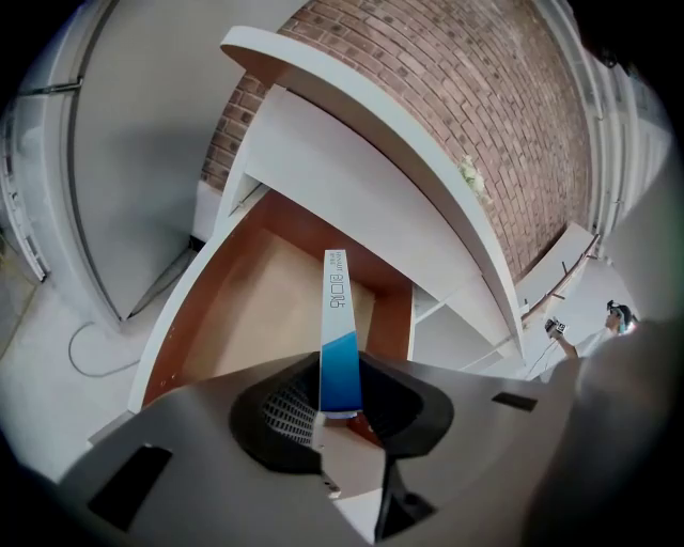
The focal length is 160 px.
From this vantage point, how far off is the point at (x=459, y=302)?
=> ~23.1 cm
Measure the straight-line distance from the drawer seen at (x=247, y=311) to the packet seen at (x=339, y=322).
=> ~16.1 cm
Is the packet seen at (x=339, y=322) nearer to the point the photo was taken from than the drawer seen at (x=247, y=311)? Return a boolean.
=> True
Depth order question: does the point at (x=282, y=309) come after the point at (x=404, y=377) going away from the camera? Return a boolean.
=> True
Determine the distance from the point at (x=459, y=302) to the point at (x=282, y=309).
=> ~28.4 cm
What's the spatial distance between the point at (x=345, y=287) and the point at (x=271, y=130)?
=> ~13.2 cm
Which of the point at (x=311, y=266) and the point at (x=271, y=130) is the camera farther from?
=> The point at (x=311, y=266)
